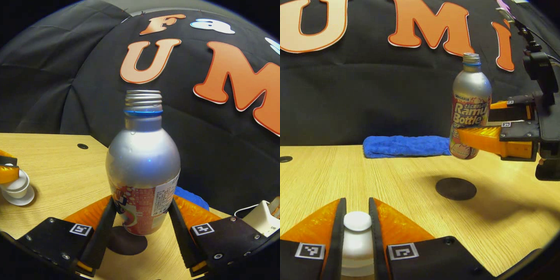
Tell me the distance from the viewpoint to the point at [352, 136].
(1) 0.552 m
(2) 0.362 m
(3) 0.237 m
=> (1) 0.552 m
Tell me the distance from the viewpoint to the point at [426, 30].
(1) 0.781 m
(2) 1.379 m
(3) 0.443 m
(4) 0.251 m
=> (3) 0.443 m
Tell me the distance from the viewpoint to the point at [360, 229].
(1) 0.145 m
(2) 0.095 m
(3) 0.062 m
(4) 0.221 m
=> (2) 0.095 m
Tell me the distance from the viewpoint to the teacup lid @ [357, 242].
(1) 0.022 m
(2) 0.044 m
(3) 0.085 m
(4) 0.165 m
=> (3) 0.085 m
